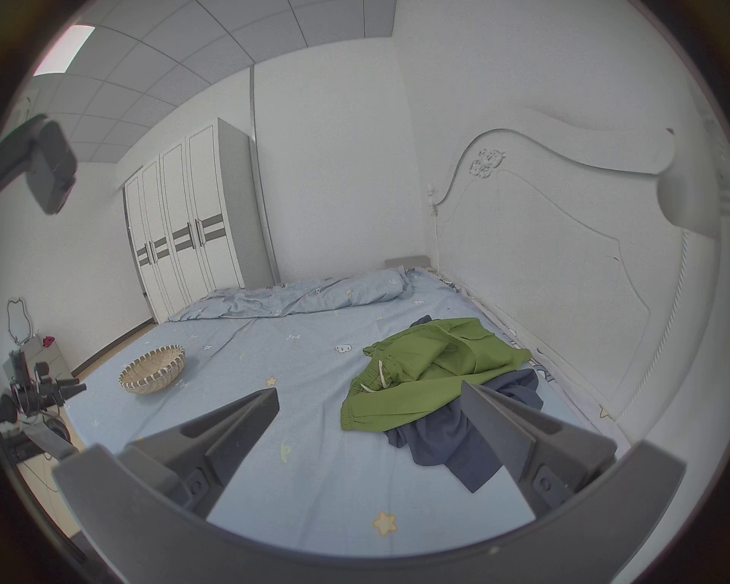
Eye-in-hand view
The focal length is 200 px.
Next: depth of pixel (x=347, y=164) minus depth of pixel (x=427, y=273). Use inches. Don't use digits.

sixteen inches

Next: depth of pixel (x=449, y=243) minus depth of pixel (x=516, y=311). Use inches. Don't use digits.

twenty-one inches

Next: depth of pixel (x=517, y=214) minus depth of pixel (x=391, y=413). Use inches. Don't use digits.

five inches

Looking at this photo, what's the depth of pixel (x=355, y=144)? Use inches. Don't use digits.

sixty-two inches

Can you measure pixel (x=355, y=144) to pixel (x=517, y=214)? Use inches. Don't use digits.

sixty-six inches

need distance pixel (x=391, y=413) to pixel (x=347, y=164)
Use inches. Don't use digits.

seventy-six inches

